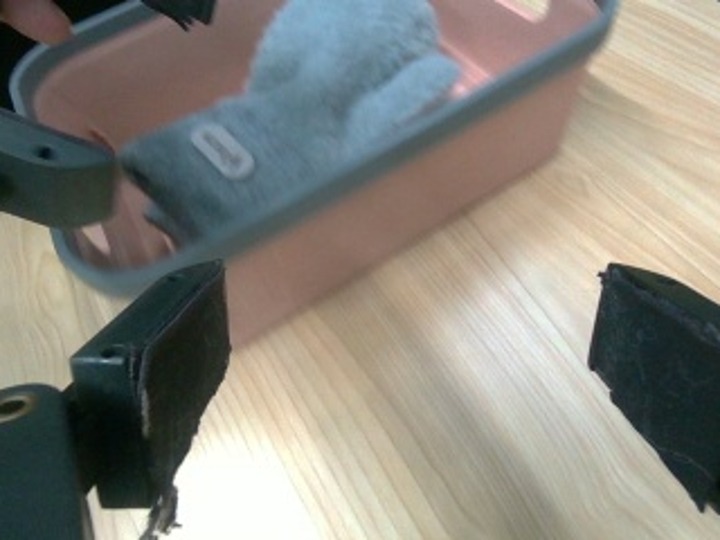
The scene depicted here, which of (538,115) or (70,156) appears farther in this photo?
(538,115)

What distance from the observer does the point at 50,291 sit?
0.934ft

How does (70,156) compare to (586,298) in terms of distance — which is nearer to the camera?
(70,156)

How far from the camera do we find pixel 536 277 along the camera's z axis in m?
0.247

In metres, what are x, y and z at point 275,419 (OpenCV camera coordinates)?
(-0.039, 0.070, 0.228)

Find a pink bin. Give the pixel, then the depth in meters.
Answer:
[392,212], 0.228 meters

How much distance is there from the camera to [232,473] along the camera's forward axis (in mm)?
218

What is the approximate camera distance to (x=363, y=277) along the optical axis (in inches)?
10.30

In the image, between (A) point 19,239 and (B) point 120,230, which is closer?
(B) point 120,230

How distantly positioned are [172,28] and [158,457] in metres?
0.283

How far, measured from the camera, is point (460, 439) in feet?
0.694

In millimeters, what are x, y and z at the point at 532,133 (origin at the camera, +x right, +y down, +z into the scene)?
(87, -69, 246)

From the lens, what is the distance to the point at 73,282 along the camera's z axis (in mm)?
286

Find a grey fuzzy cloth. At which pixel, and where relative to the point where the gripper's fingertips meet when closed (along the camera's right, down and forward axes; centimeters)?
(336, 77), offset (-2.1, -10.8, 14.0)

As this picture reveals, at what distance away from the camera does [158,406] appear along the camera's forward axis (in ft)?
0.225

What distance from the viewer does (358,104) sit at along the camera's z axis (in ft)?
0.834

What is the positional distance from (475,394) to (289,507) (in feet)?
0.311

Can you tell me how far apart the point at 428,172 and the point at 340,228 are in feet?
0.154

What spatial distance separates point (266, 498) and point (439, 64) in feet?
0.768
